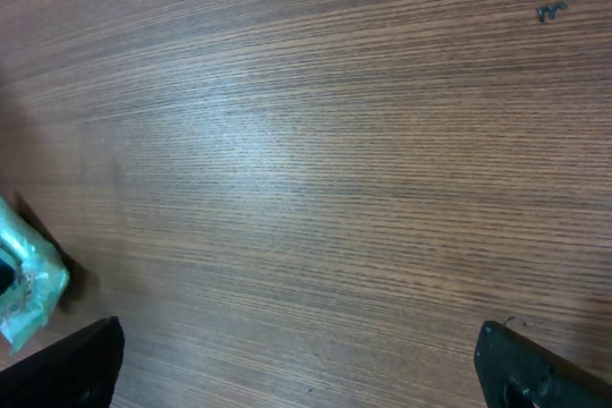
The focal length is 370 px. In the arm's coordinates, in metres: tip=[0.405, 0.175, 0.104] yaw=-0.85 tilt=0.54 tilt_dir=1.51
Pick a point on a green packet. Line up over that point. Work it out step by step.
Green packet: at (3, 244)
Going straight down, the gripper lands at: (382, 256)
Gap right in the picture ~ -0.315 m
Gap up in the picture ~ -0.015 m, after correcting for the viewing angle (in raw pixels, the point is above the landing spot)
Picture right, in the arm's axes = (cos(yaw), sin(yaw)) = (cos(-0.85), sin(-0.85)) = (0.660, -0.751)
Picture up, in the arm's axes = (-sin(yaw), cos(yaw)) = (0.751, 0.660)
Move = gap right * picture right + gap up * picture up = -0.315 * (0.660, -0.751) + (-0.015) * (0.751, 0.660) = (-0.219, 0.227) m
New position = tip + move = (0.405, 0.175) + (-0.219, 0.227) = (0.186, 0.402) m
Length of the move = sqrt((-0.219)**2 + 0.227**2) = 0.315 m
Lined up to begin with (within 0.02 m)? 0.315 >= 0.02, so no
